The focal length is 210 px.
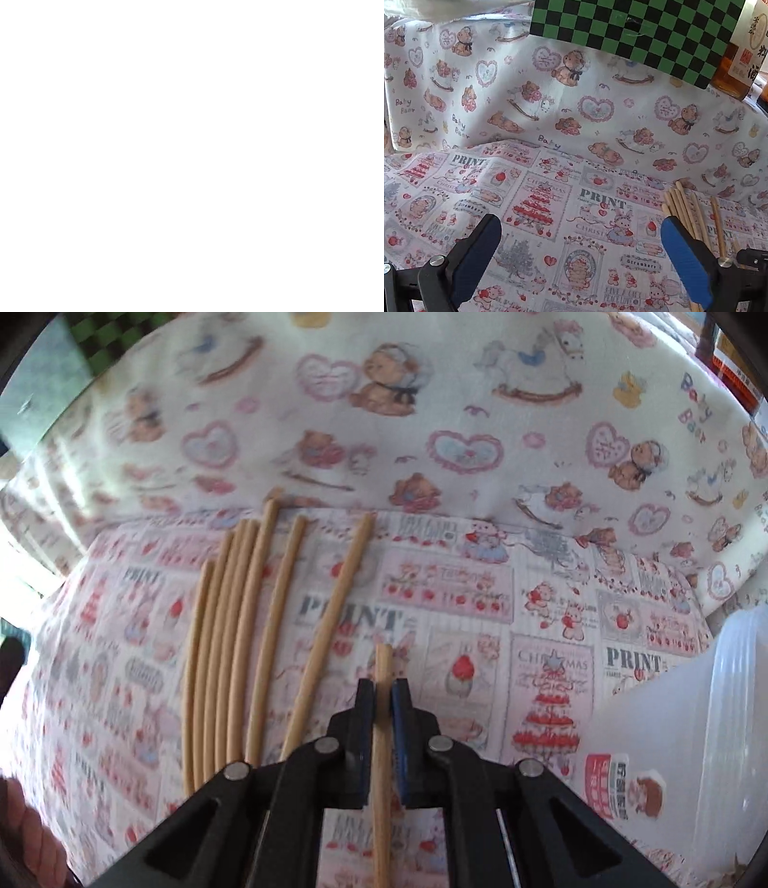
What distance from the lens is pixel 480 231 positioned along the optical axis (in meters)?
0.088

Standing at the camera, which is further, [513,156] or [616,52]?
[513,156]

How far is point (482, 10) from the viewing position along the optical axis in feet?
0.661

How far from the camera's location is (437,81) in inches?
8.94

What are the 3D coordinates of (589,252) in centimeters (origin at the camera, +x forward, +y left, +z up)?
(17.7, -1.2, -8.7)

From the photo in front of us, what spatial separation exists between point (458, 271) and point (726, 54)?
0.281m

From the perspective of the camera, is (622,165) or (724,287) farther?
(622,165)

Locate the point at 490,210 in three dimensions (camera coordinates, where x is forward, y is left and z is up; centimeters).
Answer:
(18.5, 8.2, -5.2)

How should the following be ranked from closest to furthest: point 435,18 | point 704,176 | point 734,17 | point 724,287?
point 724,287
point 734,17
point 435,18
point 704,176

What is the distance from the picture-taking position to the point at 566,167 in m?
0.255

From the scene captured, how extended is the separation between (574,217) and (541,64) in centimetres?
15.5

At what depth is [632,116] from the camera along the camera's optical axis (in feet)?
0.694

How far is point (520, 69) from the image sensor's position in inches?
7.86

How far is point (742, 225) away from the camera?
0.788ft

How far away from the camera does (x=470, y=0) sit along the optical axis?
0.616 ft

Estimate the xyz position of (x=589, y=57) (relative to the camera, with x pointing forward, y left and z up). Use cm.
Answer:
(18.5, -1.3, 9.3)

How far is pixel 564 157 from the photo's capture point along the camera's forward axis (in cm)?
26.7

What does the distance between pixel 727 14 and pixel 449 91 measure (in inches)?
12.58

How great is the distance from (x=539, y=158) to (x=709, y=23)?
0.233 meters

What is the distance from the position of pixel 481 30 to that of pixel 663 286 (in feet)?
1.045

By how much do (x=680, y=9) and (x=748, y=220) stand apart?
1.077ft

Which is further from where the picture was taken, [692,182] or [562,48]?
[692,182]

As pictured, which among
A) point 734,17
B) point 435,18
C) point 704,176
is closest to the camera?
point 734,17
